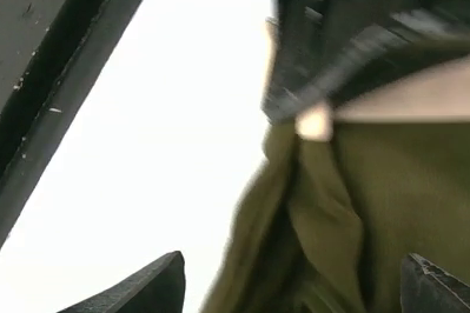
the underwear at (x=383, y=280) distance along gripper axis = 0.4in
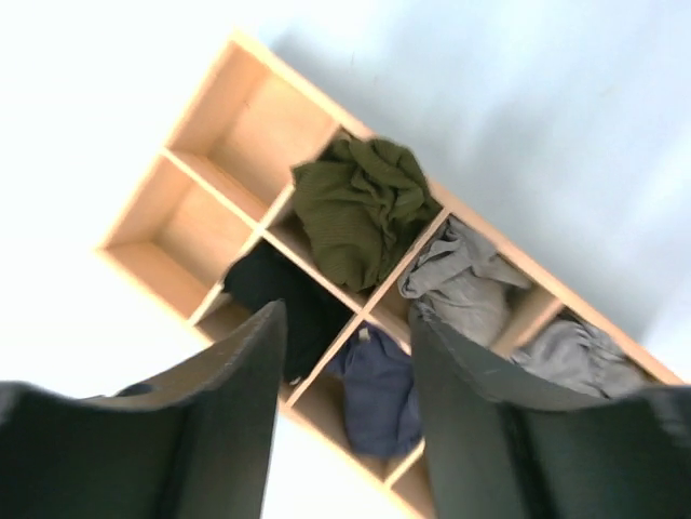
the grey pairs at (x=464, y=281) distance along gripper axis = 2.6in
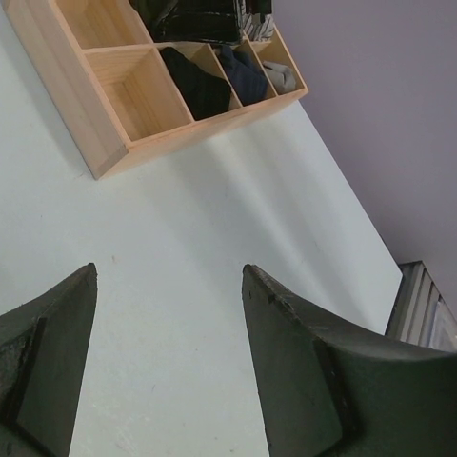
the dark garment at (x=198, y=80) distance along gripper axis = 9.4in
